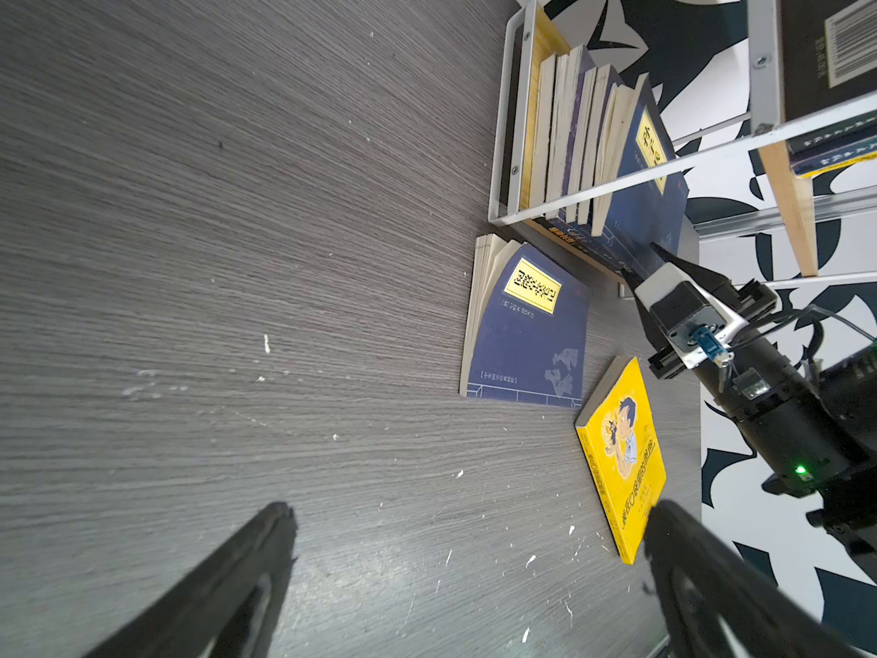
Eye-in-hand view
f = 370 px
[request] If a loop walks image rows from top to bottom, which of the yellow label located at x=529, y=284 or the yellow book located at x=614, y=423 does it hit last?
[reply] the yellow book
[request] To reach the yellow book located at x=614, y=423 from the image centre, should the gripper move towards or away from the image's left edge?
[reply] away from
